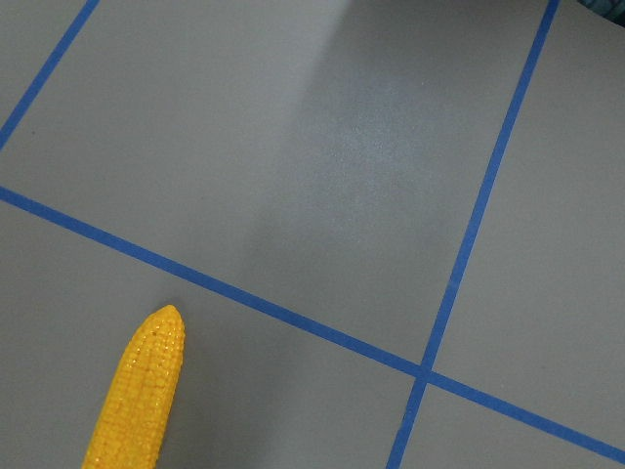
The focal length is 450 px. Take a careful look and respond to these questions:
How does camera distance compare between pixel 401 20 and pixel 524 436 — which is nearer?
pixel 524 436

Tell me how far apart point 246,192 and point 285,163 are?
0.04m

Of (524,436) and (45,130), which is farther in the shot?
(45,130)

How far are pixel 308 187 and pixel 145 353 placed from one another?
0.18 meters

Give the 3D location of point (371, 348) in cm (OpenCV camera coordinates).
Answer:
(4.6, 9.0, 35.3)

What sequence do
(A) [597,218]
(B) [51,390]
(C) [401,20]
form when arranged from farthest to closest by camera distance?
(C) [401,20] → (A) [597,218] → (B) [51,390]

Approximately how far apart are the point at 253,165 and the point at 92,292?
0.16 m

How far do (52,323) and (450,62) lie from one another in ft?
1.31

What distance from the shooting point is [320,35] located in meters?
0.41

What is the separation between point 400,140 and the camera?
0.39 metres

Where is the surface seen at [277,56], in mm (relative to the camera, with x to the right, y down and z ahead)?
(-31, -158, 402)

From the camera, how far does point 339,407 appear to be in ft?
1.12

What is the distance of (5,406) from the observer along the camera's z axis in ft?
1.08

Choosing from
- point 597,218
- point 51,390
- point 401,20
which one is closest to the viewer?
point 51,390

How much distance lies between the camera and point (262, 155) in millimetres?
381

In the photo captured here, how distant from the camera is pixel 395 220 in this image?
1.234 ft

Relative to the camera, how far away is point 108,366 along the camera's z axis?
0.34 meters

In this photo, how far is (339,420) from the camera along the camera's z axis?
1.117 feet

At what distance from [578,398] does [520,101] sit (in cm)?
25.6

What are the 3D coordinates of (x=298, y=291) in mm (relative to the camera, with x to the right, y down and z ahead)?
(-11, 47, 359)

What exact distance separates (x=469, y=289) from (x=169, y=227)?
24.9cm

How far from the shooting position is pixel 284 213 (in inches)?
14.64

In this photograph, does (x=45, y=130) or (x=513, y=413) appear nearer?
(x=513, y=413)
